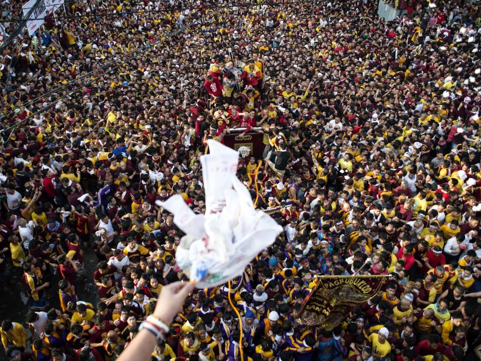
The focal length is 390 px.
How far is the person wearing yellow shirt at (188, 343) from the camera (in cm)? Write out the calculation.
Edges: (186, 333), (196, 352)
Actual span ≈ 27.5 cm
Span in the image = √((196 − 186)² + (352 − 333)²) = 21 px
Distance = focal length × actual span / span in the image = 390 × 27.5 / 21 = 510.7 cm
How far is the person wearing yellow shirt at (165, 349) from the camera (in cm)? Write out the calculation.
Edges: (152, 355), (176, 355)
Actual span ≈ 29.3 cm
Span in the image = 176 − 152 = 24 px
Distance = focal length × actual span / span in the image = 390 × 29.3 / 24 = 476.1 cm
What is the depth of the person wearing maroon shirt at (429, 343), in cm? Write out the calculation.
Edges: (415, 347), (442, 347)
Actual span ≈ 34.4 cm
Span in the image = 442 − 415 = 27 px
Distance = focal length × actual span / span in the image = 390 × 34.4 / 27 = 496.9 cm
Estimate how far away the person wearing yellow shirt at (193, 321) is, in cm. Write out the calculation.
Edges: (197, 314), (182, 333)
Actual span ≈ 31.2 cm
Span in the image = √((197 − 182)² + (333 − 314)²) = 24 px
Distance = focal length × actual span / span in the image = 390 × 31.2 / 24 = 507.0 cm
